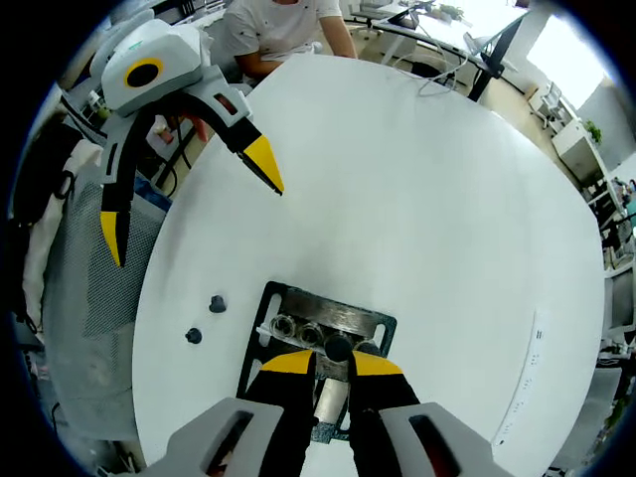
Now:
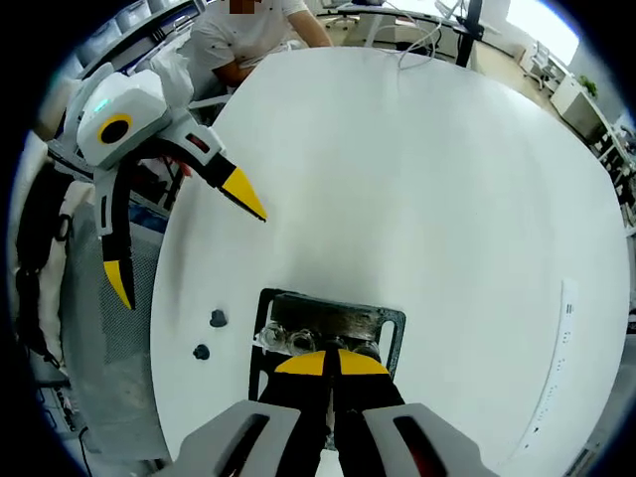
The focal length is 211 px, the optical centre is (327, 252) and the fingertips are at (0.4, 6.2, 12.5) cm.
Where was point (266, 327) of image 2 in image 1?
[273, 317]
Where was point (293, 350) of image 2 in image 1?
[301, 341]
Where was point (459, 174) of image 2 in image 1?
[457, 201]
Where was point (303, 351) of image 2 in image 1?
[308, 344]
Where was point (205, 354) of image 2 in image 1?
[198, 338]
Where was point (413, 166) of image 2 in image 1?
[418, 187]
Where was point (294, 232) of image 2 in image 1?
[301, 226]
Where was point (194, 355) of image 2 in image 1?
[186, 337]
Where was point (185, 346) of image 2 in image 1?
[176, 327]
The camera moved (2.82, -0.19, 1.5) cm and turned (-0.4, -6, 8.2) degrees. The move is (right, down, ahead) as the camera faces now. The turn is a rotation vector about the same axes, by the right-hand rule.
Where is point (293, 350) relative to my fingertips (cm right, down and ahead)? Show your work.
Same point in image 1: (301, 341)
Lens distortion: small
With the camera's turn undone = (301, 341) rotated by (0.4, 6, -8.2) degrees = (336, 340)
Disparity in x = 336 − 293 = 43 px
Pixels from centre = 336 − 327 = 9 px
Depth = (focal length × move right − pixels from centre × move ahead) ÷ disparity = (211 × 2.82 − 9 × 1.5) ÷ 43 = (595.02 − 13.5) ÷ 43 = 581.52 ÷ 43 = 13.5 cm
Right of the camera ≈ -2.4 cm
Down from the camera ≈ 6.9 cm
From the fingertips = (right, down, depth) − fingertips = (-2.4, 6.9, 13.5) − (0.4, 6.2, 12.5) = (-2.8, 0.7, 1.0) cm
Between the fingers? maybe
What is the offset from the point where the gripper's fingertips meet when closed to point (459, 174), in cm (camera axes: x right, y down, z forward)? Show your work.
Same point in image 1: (457, 201)
Lens distortion: too large to triangulate
Depth by eye ≈ 20.3 cm
Right of the camera ≈ 15.6 cm
Down from the camera ≈ -9.3 cm
From the fingertips = (right, down, depth) − fingertips = (15.6, -9.3, 20.3) − (0.4, 6.2, 12.5) = (15.2, -15.5, 7.8) cm
Between the fingers? no
